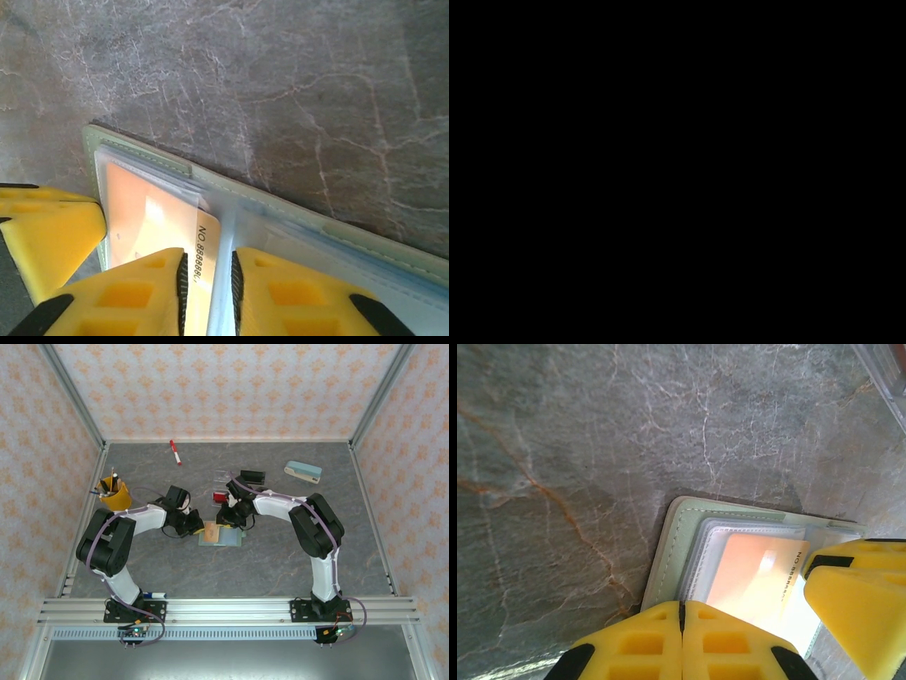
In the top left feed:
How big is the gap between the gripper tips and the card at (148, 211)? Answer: about 0.04 m
